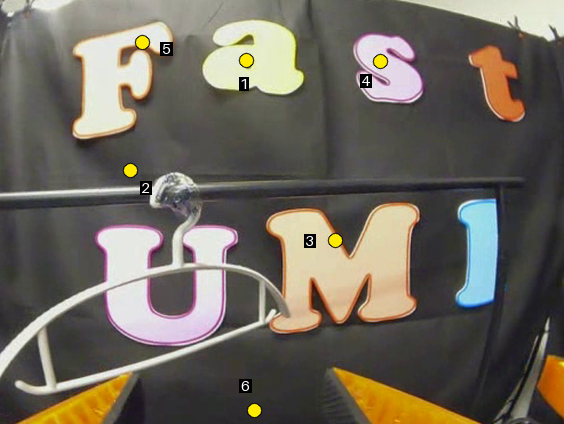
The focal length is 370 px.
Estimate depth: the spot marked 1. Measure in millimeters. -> That's 816mm.
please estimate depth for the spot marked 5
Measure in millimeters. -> The depth is 795mm.
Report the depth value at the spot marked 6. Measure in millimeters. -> 699mm from the camera.
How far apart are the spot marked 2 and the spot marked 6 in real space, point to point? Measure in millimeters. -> Estimated: 676mm.
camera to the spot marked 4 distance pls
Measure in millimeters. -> Around 865mm.
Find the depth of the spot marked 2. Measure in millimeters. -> I'd say 767mm.
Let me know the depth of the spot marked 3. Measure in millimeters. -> 775mm or so.
